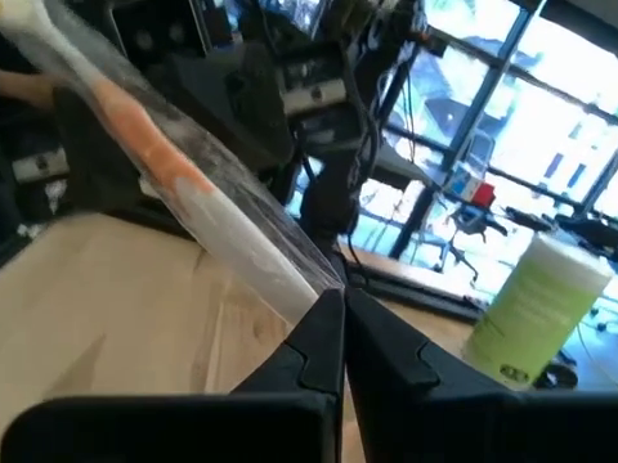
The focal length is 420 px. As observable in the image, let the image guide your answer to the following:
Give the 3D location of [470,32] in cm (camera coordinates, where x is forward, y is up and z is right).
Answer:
(338.9, 162.4, 131.7)

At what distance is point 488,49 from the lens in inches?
134.77

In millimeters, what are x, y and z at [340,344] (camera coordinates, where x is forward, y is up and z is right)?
(74, -20, 6)

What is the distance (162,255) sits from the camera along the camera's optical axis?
55.3 centimetres

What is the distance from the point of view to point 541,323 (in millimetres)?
541

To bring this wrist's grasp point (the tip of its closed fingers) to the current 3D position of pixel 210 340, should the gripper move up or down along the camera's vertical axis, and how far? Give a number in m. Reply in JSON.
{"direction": "down", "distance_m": 0.098}

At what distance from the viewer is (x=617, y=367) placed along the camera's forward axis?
9.589 feet

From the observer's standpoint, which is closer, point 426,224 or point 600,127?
point 426,224

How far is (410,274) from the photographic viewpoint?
0.788 meters

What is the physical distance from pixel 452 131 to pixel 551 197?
1.092 m

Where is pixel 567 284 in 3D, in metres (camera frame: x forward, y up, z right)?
(0.522, -0.067, 0.324)

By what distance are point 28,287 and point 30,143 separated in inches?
10.85

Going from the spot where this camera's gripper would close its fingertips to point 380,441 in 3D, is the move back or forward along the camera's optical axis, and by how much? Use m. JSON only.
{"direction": "back", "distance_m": 0.037}

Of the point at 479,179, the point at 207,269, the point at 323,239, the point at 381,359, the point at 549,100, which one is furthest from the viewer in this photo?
the point at 549,100

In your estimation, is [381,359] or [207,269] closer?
[381,359]

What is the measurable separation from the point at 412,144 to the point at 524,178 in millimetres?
1043

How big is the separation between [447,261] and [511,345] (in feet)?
9.534

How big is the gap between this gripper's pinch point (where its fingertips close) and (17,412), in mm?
313

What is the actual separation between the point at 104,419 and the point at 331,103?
7.62 inches

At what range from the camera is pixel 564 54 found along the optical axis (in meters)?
3.372

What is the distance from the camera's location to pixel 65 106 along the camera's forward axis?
0.474 feet

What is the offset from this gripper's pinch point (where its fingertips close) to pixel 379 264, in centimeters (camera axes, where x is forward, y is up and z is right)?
(66.3, -4.2, 11.9)

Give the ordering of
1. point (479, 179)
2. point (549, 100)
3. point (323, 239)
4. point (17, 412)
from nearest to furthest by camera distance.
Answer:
point (17, 412) → point (323, 239) → point (479, 179) → point (549, 100)

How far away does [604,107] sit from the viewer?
347.4 centimetres

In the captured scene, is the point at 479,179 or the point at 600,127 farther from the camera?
the point at 600,127

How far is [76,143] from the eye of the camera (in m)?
0.161

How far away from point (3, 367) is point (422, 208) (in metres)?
2.788
